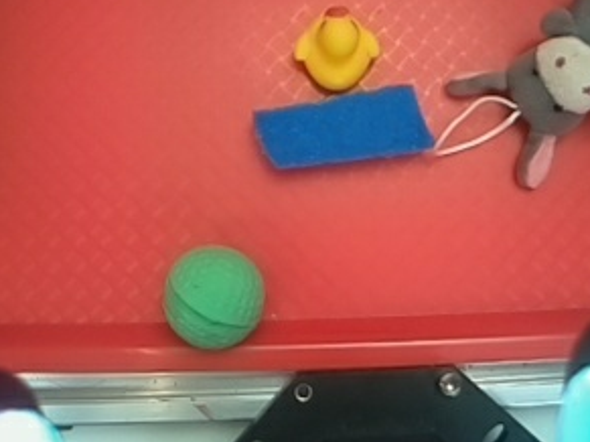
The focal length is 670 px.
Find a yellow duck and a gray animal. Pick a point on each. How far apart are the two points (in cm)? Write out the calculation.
Yellow duck: pixel (335, 51), depth: about 28.6 cm
Gray animal: pixel (570, 80), depth: about 26.7 cm
Gap across the image: about 9.5 cm
Depth gap = 28.6 - 26.7 = 1.9 cm
Distance = sqrt(gap across the image^2 + depth gap^2) = sqrt(9.5^2 + 1.9^2) = 9.7 cm
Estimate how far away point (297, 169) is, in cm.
29.9
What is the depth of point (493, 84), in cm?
29.3
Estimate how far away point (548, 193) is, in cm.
30.0
